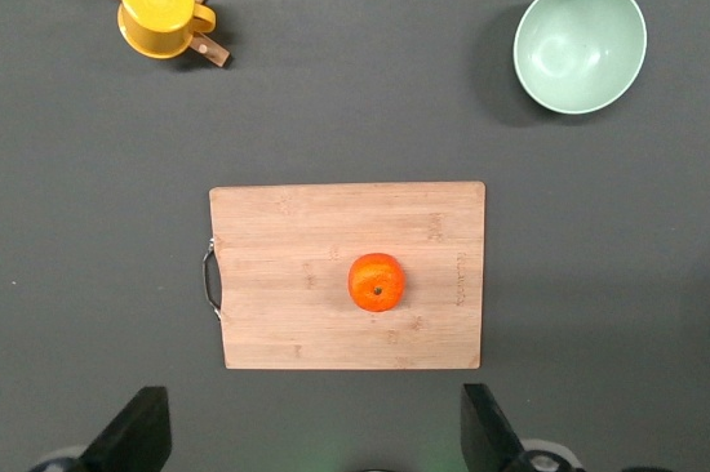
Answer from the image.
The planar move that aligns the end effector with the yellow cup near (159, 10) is 17.2 centimetres left and 24.3 centimetres up.
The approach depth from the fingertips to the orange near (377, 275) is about 39.9 centimetres.
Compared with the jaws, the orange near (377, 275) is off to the right.
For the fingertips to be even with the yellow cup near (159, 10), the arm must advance 33.5 centimetres.
